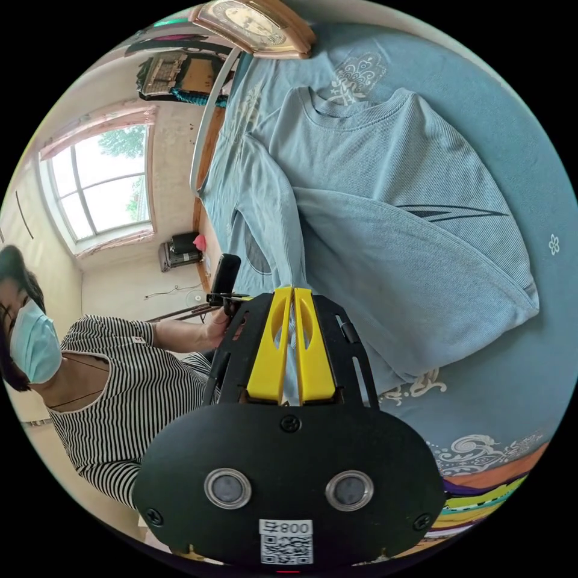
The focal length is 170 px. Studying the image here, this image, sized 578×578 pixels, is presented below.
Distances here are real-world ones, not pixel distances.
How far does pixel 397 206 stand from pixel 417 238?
0.221 feet

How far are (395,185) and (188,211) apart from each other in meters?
4.996

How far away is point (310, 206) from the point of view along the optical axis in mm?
367

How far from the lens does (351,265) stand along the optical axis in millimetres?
329

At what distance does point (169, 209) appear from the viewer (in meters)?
3.351

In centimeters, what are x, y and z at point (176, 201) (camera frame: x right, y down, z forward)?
(-286.3, -229.5, 326.0)

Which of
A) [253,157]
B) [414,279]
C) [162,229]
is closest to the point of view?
[414,279]

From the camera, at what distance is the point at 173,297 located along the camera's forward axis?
4292 millimetres

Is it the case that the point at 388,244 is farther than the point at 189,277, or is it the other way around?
the point at 189,277

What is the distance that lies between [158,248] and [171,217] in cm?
133.0

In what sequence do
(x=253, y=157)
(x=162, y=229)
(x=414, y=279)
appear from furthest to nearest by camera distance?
1. (x=162, y=229)
2. (x=253, y=157)
3. (x=414, y=279)

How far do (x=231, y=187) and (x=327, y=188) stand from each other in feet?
1.979

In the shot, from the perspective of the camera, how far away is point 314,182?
0.344 metres

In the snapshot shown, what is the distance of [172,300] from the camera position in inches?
166.97

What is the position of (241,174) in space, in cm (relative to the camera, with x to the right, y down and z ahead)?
(-19.8, -48.0, 56.1)

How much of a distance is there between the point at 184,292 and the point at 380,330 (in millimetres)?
5369

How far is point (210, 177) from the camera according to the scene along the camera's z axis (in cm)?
87.5

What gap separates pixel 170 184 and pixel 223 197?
3641mm

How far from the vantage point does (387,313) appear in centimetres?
29.1

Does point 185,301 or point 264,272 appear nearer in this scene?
point 264,272

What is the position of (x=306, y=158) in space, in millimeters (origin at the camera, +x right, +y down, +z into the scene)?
(39, -341, 342)

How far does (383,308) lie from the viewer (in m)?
0.296

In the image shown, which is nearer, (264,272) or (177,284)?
(264,272)
